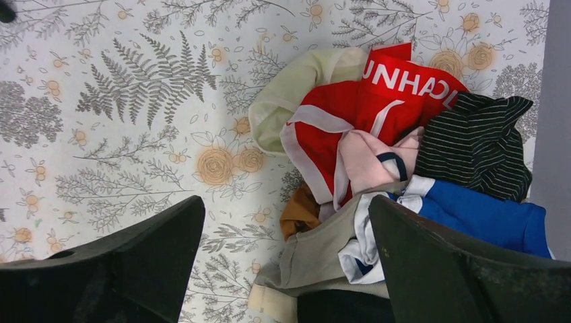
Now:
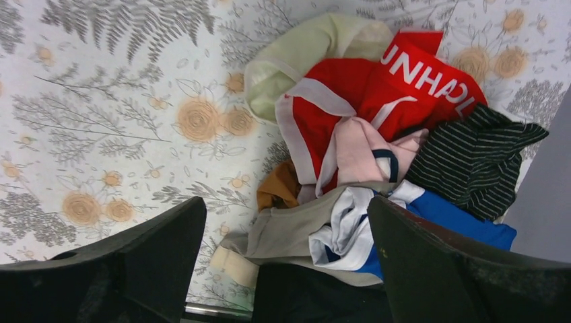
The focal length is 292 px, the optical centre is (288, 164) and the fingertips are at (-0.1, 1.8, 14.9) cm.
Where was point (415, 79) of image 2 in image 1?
[396, 83]
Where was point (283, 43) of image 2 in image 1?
[277, 83]
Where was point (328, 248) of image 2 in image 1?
[359, 261]
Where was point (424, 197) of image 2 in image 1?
[436, 186]
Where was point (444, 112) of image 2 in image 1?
[433, 108]
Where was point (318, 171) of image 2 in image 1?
[332, 188]
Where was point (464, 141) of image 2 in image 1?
[457, 126]
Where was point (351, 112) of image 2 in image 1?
[349, 127]
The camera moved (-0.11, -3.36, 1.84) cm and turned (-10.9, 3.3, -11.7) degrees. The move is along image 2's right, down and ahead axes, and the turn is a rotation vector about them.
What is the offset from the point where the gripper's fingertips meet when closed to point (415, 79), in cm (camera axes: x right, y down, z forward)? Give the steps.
In image 1: (396, 83)
Lens distortion: small
Without the rotation = (396, 83) rotated by (10.9, -3.3, 11.7) degrees = (404, 46)
Parallax in y = 46 - 79 = -33 px
Pixels from centre = 46 - 164 = -118 px
Depth = (focal length * move down - pixels from centre * move ahead) / parallax = (292 * (-3.36) - (-118) * 1.84) / (-33) = (-981.12 - (-217.12)) / (-33) = -764 / (-33) = 23.2 cm
Right of the camera ~ 10.2 cm
Down from the camera ~ -6.9 cm
From the fingertips = (right, down, depth) - fingertips = (10.2, -6.9, 23.2) - (-0.1, 1.8, 14.9) = (10.3, -8.7, 8.3) cm
If I closed now, would that point be between the fingertips? no
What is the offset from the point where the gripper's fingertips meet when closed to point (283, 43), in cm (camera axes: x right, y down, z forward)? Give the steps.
In image 1: (277, 83)
Lens distortion: small
Without the rotation = (277, 83) rotated by (10.9, -3.3, 11.7) degrees = (283, 17)
Parallax in y = 17 - 43 = -26 px
Pixels from centre = 17 - 164 = -147 px
Depth = (focal length * move down - pixels from centre * move ahead) / parallax = (292 * (-3.36) - (-147) * 1.84) / (-26) = (-981.12 - (-270.48)) / (-26) = -710.64 / (-26) = 27.3 cm
Right of the camera = (x - centre x) * depth / focal length = (283 - 288) * 27.3 / 292 = -0.5 cm
Down from the camera = (y - centre y) * depth / focal length = (43 - 164) * 27.3 / 292 = -11.3 cm
From the fingertips = (right, down, depth) - fingertips = (-0.5, -11.3, 27.3) - (-0.1, 1.8, 14.9) = (-0.4, -13.1, 12.4) cm
If I closed now, would that point be between the fingertips? no
